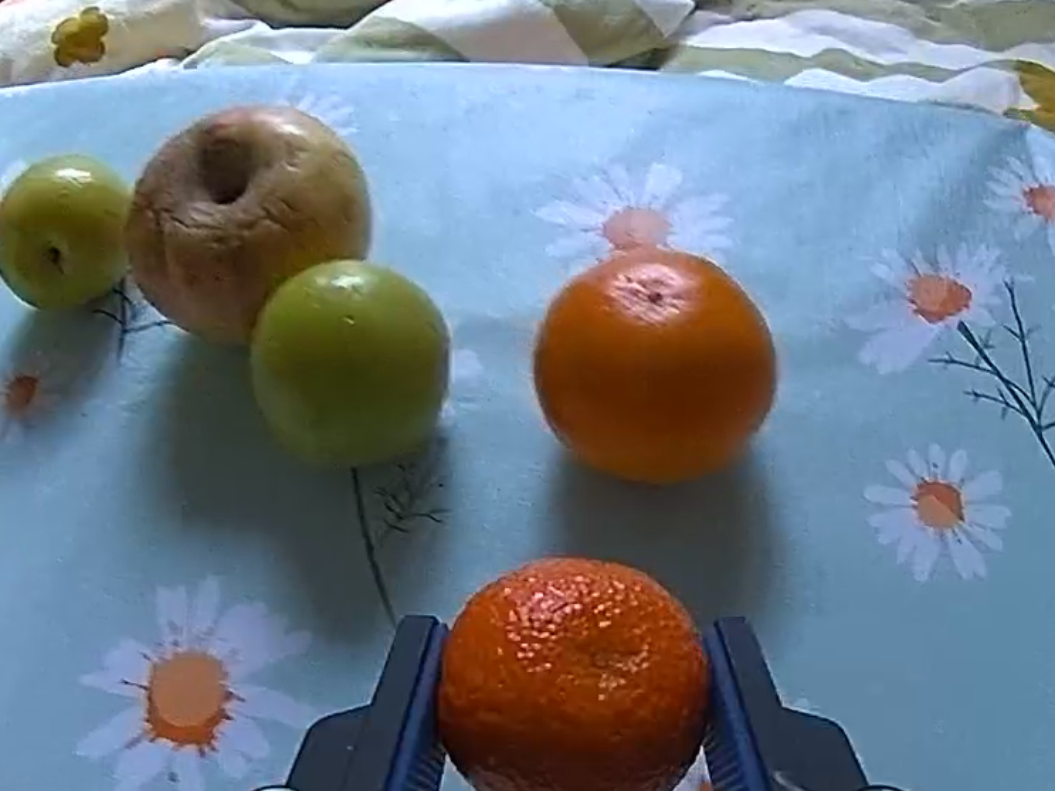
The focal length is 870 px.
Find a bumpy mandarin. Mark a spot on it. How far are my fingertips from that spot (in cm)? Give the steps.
Where the fingertips would meet: pixel (575, 668), depth ≈ 12.9 cm
Bumpy mandarin: pixel (573, 691), depth ≈ 9.8 cm
Forward = object depth - fingertip depth = 9.8 - 12.9 = -3.1 cm
Right of the fingertips ≈ 0.0 cm
Down from the fingertips ≈ -0.6 cm
Total distance = sqrt(forward^2 + right^2 + down^2) = sqrt((-3.1)^2 + 0.0^2 + (-0.6)^2) = 3.2 cm
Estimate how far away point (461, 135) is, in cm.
30.8
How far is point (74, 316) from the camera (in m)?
0.275
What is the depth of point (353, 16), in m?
0.694
